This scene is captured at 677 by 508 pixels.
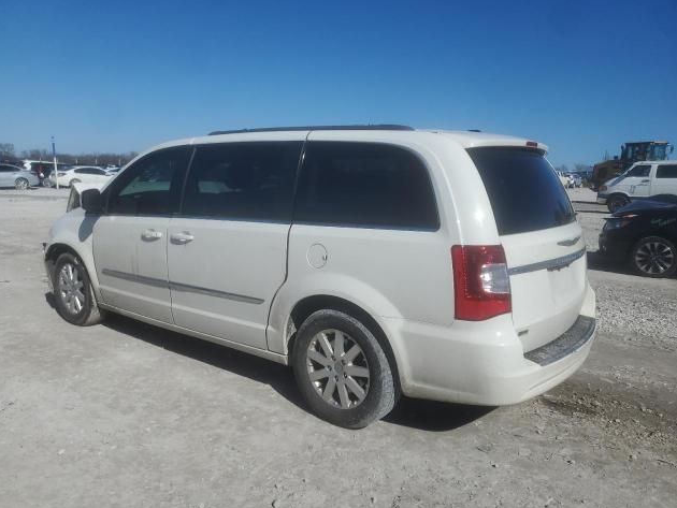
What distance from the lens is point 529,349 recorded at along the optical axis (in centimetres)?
293

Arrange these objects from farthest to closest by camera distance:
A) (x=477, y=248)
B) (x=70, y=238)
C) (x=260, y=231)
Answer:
(x=70, y=238) > (x=260, y=231) > (x=477, y=248)

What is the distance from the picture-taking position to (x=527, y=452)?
304cm

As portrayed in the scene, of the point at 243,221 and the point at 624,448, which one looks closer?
the point at 624,448

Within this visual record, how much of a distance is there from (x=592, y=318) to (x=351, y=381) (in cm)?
173

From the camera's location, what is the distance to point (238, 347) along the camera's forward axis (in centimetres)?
385

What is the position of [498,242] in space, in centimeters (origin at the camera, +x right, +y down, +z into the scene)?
(83, -6, 279)

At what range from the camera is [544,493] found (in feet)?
8.74

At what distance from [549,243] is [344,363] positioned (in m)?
1.40

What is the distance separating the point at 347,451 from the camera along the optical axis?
9.98 ft

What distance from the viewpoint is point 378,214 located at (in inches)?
121

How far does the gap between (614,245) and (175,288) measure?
6922 mm

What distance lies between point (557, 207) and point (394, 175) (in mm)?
1152

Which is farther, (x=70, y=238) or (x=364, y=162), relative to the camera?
(x=70, y=238)

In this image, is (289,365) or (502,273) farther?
(289,365)

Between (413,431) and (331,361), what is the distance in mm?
654

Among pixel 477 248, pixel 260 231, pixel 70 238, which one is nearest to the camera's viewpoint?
pixel 477 248

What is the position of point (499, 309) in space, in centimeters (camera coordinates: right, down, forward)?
(83, 29, 275)

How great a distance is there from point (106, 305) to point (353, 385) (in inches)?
110

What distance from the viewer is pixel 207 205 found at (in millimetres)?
3944

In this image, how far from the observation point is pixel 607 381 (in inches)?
158

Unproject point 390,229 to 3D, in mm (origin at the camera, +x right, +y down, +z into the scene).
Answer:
(292, -139, 3001)

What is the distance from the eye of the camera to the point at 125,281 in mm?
4550
